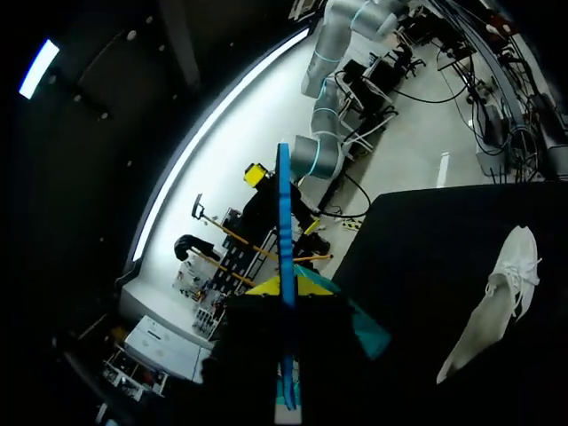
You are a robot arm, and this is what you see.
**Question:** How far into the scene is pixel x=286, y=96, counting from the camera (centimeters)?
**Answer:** Pixel x=286, y=96 sits about 308.5 cm away.

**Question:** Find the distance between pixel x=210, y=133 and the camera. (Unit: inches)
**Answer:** About 112.5 in.

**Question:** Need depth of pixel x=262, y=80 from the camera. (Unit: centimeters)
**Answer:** About 297.5 cm from the camera.

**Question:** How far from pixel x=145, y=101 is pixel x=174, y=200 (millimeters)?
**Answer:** They're about 1753 mm apart.

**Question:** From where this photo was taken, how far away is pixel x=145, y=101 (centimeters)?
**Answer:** About 177.8 cm from the camera.

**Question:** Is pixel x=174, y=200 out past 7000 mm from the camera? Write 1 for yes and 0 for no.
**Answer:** 0

